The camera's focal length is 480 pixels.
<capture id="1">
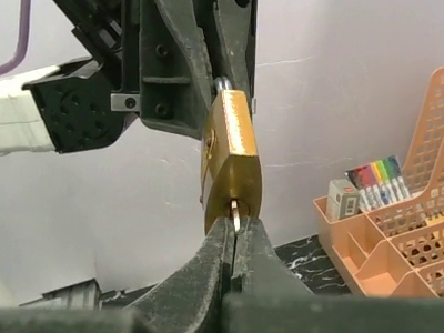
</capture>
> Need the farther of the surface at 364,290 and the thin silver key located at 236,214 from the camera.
surface at 364,290
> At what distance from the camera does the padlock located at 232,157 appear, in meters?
0.139
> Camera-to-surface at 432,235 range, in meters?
0.763
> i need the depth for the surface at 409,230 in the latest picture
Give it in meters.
0.808
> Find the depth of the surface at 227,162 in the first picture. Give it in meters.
0.141
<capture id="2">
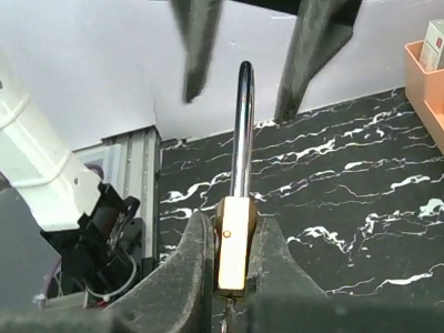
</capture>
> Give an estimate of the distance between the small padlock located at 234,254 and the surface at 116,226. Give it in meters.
0.460
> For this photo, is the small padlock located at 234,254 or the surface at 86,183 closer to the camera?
small padlock located at 234,254
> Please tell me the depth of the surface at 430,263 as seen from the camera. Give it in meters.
0.524
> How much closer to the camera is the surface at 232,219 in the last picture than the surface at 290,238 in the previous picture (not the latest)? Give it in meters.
0.782
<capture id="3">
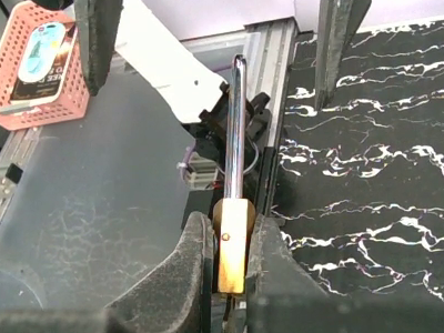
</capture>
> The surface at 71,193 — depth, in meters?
0.850
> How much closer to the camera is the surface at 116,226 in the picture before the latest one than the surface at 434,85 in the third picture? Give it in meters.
0.113
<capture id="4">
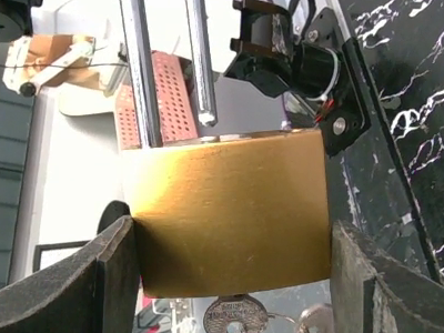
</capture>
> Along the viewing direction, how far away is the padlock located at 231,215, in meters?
0.135
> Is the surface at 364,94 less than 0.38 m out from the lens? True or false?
False.
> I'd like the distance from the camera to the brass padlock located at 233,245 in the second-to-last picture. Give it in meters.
0.130
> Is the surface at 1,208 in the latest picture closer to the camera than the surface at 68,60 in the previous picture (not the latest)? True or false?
False.
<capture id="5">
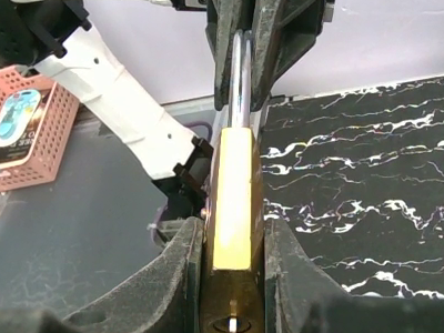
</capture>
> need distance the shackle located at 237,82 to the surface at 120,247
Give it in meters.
0.627
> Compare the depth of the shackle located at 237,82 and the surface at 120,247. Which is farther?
surface at 120,247
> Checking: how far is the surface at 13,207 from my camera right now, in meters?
0.935
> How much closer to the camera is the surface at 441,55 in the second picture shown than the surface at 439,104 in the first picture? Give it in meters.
0.172
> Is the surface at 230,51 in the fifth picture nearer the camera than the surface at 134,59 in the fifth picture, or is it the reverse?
surface at 230,51 in the fifth picture
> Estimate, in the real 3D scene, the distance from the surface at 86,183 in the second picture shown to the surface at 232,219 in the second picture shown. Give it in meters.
0.411
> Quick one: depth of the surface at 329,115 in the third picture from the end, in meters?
0.714
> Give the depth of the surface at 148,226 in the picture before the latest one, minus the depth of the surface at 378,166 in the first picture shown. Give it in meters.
-0.705
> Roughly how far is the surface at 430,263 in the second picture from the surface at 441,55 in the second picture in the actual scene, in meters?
0.285
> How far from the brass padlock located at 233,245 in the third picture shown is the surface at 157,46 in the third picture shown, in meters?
0.455
